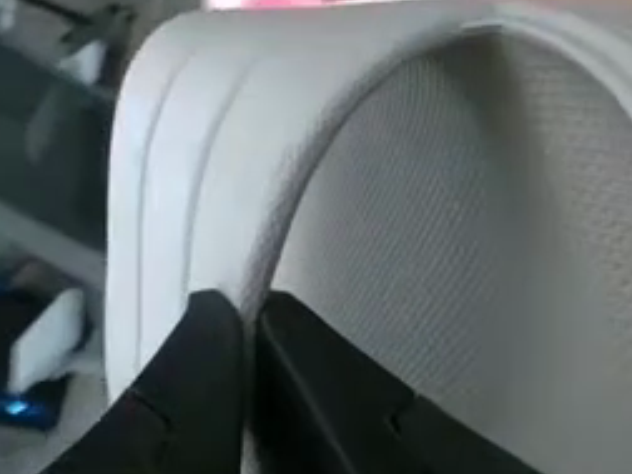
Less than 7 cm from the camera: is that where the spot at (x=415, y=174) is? No
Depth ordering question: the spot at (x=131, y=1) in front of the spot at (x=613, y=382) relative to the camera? No
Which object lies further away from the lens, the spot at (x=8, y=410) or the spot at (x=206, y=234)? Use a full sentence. From the camera's viewpoint, the farther of the spot at (x=8, y=410) and the spot at (x=206, y=234) is the spot at (x=8, y=410).
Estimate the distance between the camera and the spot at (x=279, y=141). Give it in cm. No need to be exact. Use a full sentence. The spot at (x=279, y=141) lies at roughly 11 cm from the camera.
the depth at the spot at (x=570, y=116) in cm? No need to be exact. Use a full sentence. The picture puts the spot at (x=570, y=116) at a depth of 13 cm.
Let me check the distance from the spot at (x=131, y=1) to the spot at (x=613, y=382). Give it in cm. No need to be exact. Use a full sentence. The spot at (x=613, y=382) lies at a distance from the spot at (x=131, y=1) of about 367 cm.
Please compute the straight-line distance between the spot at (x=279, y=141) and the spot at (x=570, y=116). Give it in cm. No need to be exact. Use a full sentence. The spot at (x=279, y=141) and the spot at (x=570, y=116) sit about 5 cm from each other.
